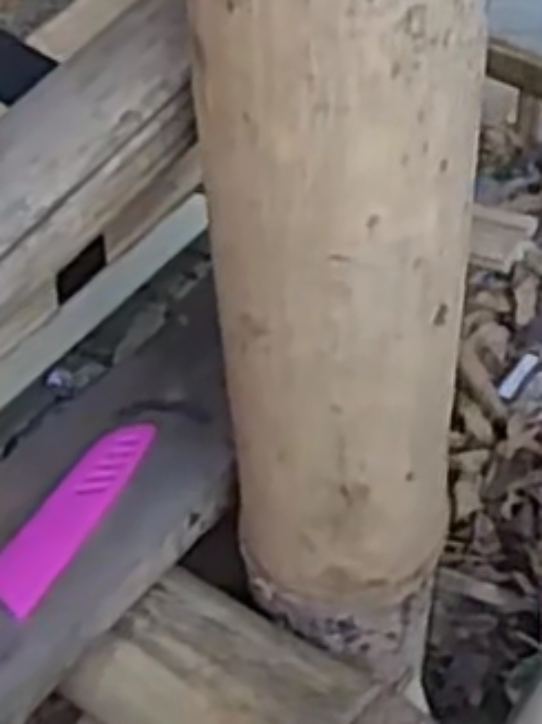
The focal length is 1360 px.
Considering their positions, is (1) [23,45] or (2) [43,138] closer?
(2) [43,138]

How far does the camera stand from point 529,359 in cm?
132.5

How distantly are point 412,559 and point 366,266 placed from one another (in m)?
0.178

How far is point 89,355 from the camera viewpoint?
2.124 ft

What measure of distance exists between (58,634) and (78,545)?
36 millimetres

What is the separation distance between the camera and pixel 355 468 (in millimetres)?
488

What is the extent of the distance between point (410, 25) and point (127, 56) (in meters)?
0.106

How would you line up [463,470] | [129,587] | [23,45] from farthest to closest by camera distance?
[463,470] → [129,587] → [23,45]

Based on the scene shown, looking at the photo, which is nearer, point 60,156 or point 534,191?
point 60,156

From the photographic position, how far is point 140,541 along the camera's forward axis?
549mm

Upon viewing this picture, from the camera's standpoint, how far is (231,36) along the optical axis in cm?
36.1

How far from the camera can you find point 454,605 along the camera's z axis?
3.784 feet

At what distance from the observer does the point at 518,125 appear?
1.548 metres

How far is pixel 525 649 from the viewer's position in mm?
1119

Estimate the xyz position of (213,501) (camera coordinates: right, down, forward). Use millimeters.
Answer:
(-24, 58, 571)

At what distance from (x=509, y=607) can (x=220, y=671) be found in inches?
25.75

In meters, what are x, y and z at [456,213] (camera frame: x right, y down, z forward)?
(0.057, -0.045, 0.416)

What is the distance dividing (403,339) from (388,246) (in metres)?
0.046

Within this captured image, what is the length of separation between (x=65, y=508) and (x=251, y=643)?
0.093 meters

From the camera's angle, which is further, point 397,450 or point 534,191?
point 534,191

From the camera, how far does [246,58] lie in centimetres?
36.2

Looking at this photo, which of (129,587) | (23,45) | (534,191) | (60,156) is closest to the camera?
(60,156)

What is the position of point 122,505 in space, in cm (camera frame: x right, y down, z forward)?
(-5.9, 5.8, 55.1)
